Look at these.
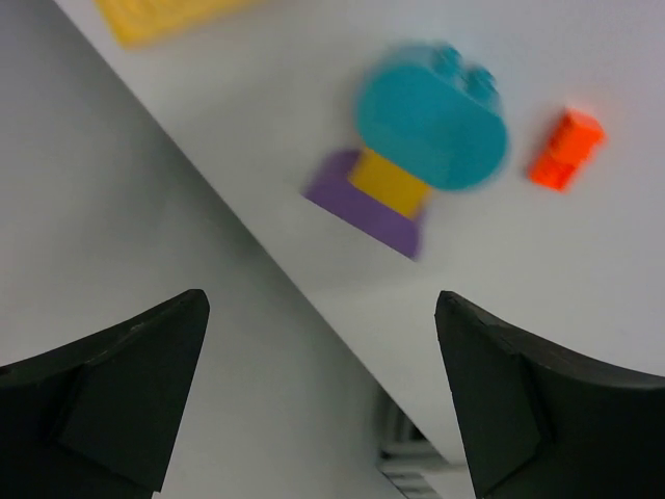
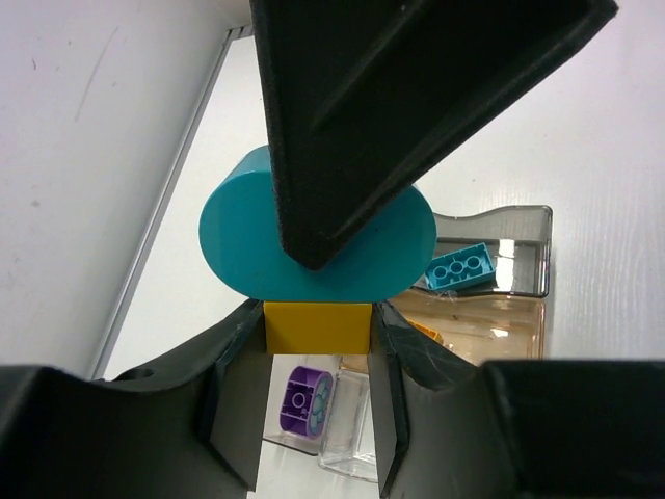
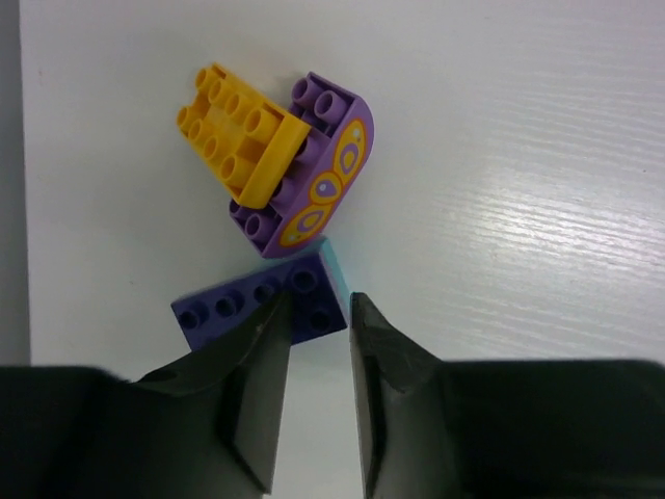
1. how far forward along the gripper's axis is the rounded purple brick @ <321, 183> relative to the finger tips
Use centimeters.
about 2.7 cm
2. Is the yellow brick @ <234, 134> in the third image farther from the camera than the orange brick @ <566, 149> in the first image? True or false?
false
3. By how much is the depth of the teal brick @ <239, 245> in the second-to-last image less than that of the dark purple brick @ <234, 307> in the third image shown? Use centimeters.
4.5 cm
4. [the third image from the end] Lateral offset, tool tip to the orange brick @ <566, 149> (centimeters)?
right 10.0 cm
